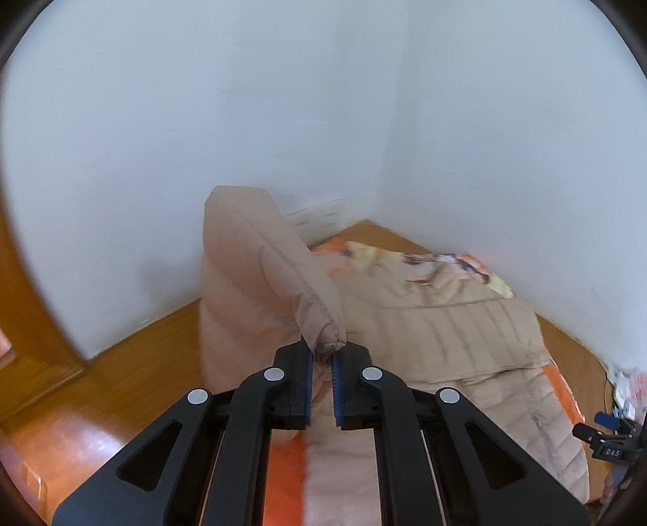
Estimate, in the real 3D scene, the distance from the spot at (519, 241) to the spot at (484, 108). [inches] 12.2
Which of these two is further from the camera: the spot at (519, 241), the spot at (141, 174)? spot at (519, 241)
From where this photo was taken, how far away is the spot at (529, 197)? [inches] 15.3
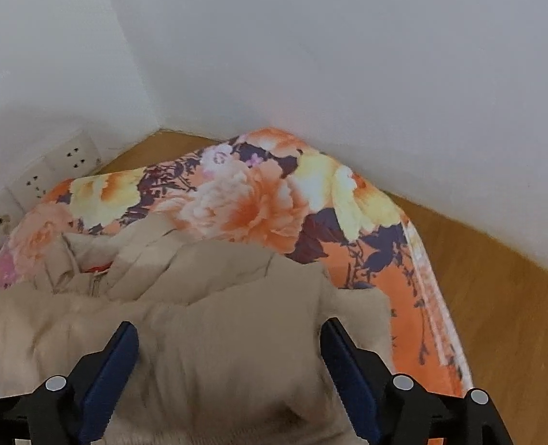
Estimate, in the real 3D scene, the distance from the spot at (343, 159) to the spot at (80, 87). [inches] 17.4
Which of these two is further from the camera: the spot at (343, 159), the spot at (326, 423)? spot at (343, 159)
From where this photo was taken, how far away is the spot at (393, 215)? [inches] 10.8
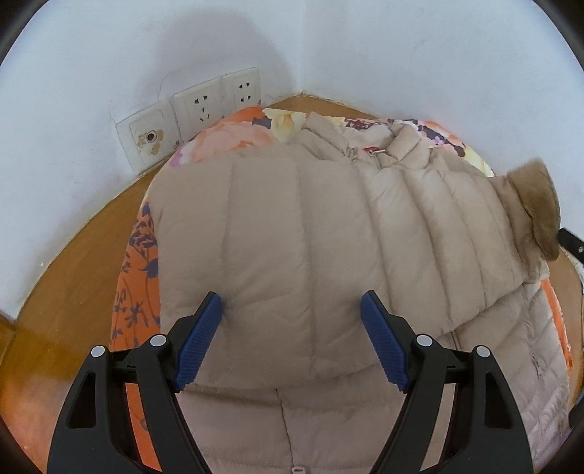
Estimate, in the real 3D scene, the distance from the spot at (238, 72) to the spot at (184, 140). [inches] 5.9
Which of these two is further from the camera: the spot at (238, 72), the spot at (258, 268)? spot at (238, 72)
From where this photo was taken, how far away is the spot at (184, 140)? [inches] 11.8
